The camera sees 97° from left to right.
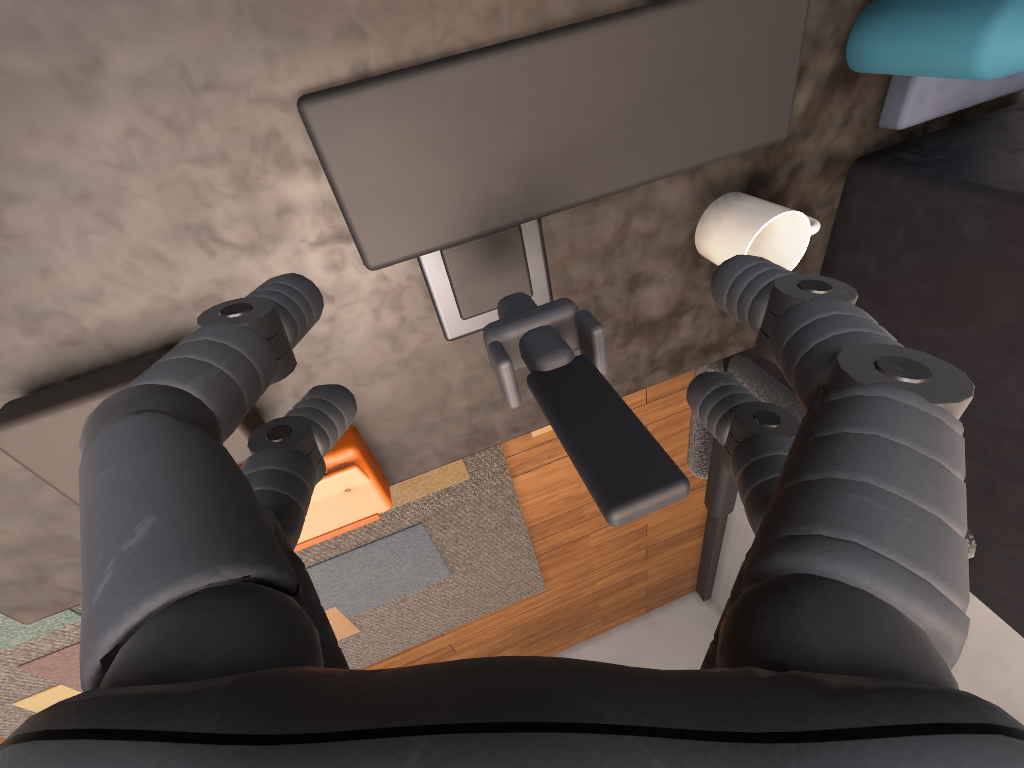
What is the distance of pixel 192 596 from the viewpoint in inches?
1.80

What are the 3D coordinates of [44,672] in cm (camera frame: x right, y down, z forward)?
(-171.0, 105.5, 166.8)

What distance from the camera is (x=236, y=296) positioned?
43.8 cm

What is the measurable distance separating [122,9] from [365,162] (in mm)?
173

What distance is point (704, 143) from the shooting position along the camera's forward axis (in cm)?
47.2

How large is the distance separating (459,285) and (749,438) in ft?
1.35

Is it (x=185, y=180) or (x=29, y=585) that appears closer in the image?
(x=185, y=180)

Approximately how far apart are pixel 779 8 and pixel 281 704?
599 mm

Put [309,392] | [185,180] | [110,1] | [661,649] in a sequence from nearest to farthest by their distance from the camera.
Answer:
1. [309,392]
2. [110,1]
3. [185,180]
4. [661,649]

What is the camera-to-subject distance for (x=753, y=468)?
4.30 inches

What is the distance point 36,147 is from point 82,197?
0.124 feet

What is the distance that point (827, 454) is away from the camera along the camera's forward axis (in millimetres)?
58

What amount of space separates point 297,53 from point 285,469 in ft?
1.24

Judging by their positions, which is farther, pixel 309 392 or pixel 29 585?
pixel 29 585

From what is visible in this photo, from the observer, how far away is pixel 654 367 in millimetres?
677

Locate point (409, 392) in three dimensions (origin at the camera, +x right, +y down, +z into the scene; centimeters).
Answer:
(-12.7, 1.1, 56.5)

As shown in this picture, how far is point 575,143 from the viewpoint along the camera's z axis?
0.43 m

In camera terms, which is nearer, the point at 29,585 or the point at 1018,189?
the point at 1018,189

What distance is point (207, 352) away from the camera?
8.7 cm

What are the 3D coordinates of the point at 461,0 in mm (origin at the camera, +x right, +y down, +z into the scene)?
(-40, -305, 362)

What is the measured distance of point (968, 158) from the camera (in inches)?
20.11

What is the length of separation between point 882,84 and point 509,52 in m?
0.46

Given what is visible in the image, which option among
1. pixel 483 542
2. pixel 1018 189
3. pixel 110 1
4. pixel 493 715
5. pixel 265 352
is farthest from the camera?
pixel 483 542
